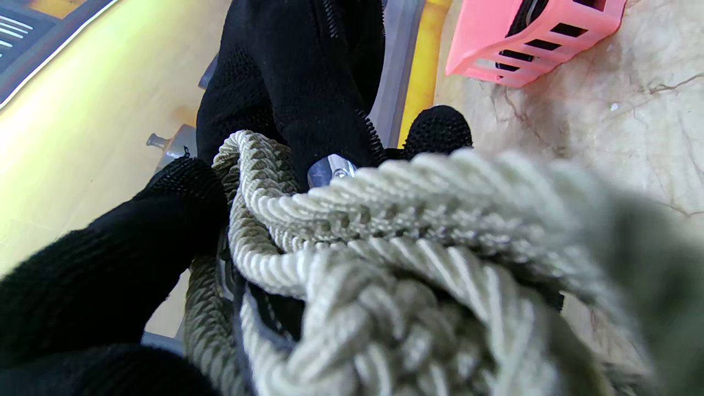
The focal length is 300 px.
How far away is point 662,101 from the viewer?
15.8 centimetres

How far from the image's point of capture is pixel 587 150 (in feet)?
0.659

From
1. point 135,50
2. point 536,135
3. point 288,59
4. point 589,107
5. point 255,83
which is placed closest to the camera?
point 288,59

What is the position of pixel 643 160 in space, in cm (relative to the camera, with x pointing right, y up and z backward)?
(16.2, 2.6, -16.0)

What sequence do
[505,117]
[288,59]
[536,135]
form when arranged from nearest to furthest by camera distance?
[288,59] < [536,135] < [505,117]

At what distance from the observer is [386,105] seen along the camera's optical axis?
601 millimetres

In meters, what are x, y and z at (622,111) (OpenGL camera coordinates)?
(0.170, 0.059, -0.181)

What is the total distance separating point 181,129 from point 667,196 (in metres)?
0.532

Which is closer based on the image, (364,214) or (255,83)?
(364,214)

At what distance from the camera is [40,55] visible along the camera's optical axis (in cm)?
45.4

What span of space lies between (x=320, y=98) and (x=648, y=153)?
7.52 inches

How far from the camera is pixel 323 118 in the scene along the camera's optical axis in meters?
0.068

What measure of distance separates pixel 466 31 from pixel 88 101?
0.526 m

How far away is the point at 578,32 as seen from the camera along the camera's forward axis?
206 mm

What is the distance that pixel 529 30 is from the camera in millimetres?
213

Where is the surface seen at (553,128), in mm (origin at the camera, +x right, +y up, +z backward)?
(168, 64, -240)

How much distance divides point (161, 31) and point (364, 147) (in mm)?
649

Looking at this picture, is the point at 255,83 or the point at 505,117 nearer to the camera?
the point at 255,83

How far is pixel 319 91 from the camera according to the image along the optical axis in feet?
0.228

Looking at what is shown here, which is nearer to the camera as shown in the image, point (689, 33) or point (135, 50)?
point (689, 33)

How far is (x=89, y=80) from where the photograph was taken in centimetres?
45.9

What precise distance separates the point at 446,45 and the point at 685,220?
637 mm

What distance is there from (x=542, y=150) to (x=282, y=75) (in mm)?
249
